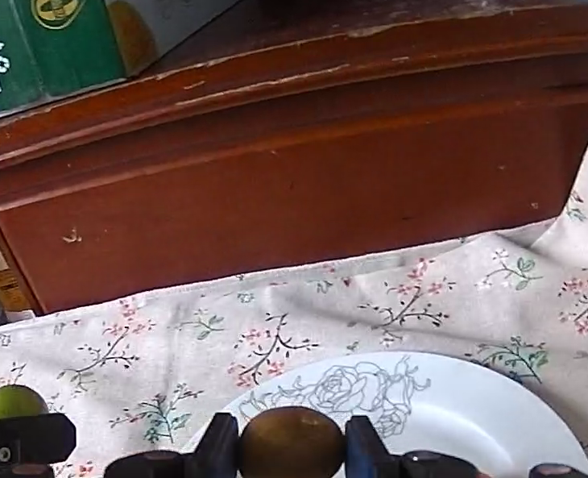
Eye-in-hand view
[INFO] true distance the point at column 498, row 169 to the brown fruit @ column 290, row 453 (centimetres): 28.8
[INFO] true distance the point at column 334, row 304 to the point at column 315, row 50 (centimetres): 16.3
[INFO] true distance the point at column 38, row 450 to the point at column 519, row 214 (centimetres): 32.4
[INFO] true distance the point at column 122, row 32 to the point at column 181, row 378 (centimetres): 21.5
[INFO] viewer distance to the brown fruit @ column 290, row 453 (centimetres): 12.9
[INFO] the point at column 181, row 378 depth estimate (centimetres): 36.6
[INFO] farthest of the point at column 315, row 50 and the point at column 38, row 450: point at column 315, row 50
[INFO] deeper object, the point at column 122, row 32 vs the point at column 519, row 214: point at column 519, row 214
